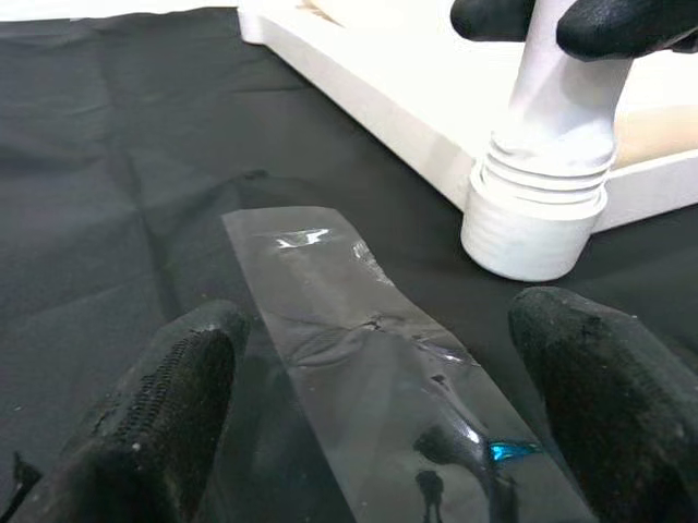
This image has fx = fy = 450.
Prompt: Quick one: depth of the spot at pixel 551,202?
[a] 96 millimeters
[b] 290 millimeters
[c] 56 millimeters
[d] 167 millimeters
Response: d

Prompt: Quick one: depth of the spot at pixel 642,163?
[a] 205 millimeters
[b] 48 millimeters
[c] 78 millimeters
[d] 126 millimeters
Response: a

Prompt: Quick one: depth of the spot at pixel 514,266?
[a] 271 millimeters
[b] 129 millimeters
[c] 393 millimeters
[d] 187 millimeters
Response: d

